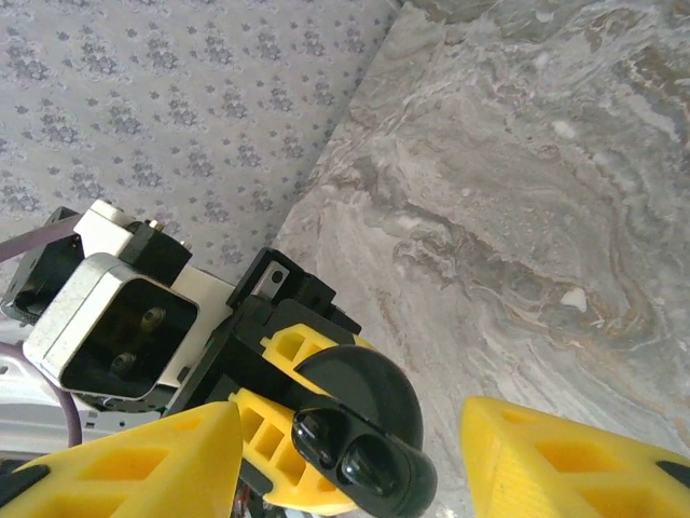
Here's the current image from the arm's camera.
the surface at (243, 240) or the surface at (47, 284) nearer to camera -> The surface at (47, 284)
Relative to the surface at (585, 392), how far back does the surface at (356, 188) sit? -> 12.7 in
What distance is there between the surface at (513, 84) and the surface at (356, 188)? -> 9.9 in
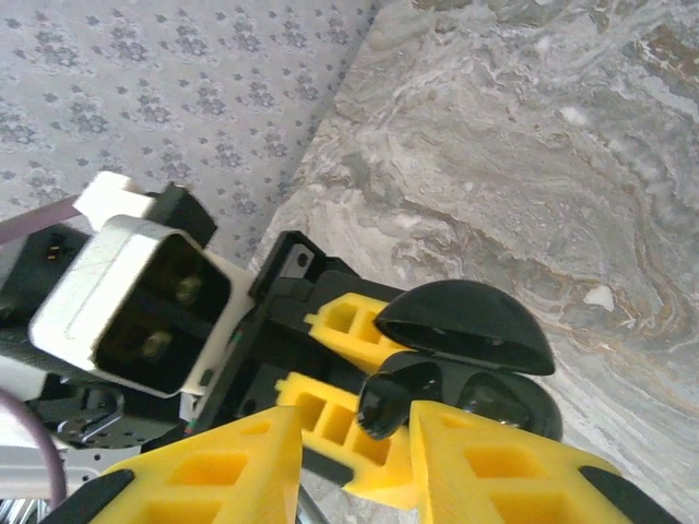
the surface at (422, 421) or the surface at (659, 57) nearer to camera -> The surface at (422, 421)
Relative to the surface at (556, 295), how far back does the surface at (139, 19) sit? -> 9.0 in
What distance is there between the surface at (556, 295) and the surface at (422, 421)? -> 11.8 in
